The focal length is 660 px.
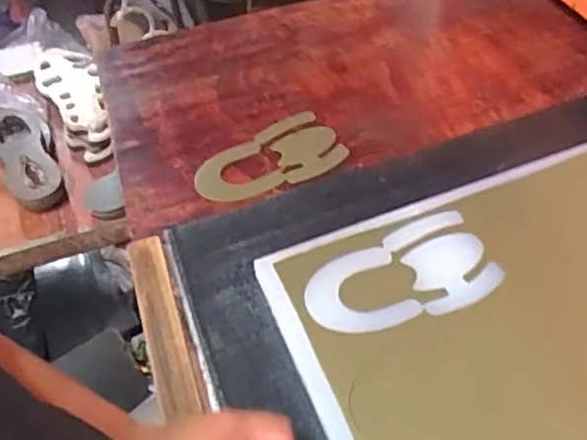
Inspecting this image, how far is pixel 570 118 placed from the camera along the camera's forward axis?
0.760 metres

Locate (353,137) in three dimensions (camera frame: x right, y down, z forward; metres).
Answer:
(0.071, -0.098, 0.780)

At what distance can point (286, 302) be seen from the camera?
57.6 cm

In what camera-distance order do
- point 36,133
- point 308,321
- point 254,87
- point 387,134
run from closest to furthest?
point 308,321 → point 387,134 → point 254,87 → point 36,133

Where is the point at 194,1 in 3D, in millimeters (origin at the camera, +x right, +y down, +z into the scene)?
(-288, -639, 1935)

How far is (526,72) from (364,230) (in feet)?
1.222

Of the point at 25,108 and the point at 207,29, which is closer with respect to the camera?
the point at 207,29

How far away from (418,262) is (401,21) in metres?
0.494

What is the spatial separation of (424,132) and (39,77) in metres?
0.802

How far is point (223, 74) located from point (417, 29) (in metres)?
0.290

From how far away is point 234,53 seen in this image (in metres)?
0.909

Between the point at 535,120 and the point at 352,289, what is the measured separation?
353 millimetres

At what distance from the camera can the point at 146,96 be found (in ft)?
2.877

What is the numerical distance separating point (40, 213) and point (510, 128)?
0.702 meters

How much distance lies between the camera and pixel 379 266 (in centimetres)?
59.7

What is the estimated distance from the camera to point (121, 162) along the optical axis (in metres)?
0.794

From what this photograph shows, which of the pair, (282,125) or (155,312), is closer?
(155,312)

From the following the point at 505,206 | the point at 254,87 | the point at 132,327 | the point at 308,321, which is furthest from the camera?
the point at 132,327

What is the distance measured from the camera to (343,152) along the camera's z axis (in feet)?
2.474

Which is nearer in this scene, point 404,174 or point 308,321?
point 308,321

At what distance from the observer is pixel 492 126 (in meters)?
0.781

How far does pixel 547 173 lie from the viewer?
654 mm

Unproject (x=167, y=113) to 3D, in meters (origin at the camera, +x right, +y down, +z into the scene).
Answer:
(-0.161, -0.136, 0.844)
